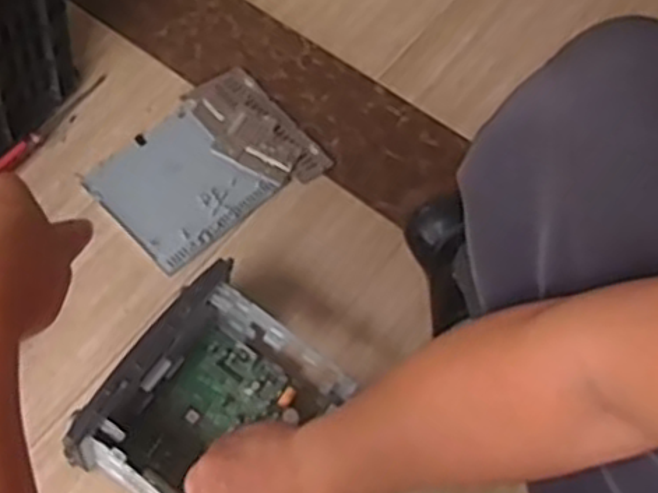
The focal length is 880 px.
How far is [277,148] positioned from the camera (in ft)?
3.281

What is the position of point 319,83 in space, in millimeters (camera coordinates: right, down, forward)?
(-14, -200, 1066)

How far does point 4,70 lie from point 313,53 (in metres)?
0.394

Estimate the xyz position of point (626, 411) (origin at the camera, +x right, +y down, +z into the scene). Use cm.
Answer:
(13.8, 7.6, 44.8)

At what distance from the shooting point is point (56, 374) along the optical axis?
0.854 meters

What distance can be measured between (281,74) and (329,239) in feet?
0.757

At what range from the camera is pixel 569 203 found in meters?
0.514

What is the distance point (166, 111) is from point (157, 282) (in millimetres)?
217

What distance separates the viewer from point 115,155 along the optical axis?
3.201 ft

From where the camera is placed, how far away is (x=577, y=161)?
0.504m

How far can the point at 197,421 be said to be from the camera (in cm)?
83.3

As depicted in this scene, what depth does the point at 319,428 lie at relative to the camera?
0.603 metres

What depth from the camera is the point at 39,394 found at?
846 millimetres

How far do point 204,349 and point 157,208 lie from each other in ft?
0.573

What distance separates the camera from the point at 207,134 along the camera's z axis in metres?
0.988

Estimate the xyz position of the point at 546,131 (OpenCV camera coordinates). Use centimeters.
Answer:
(12.0, -6.6, 51.2)

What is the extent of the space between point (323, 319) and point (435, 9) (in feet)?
1.587

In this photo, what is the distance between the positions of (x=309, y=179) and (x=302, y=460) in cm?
44.4
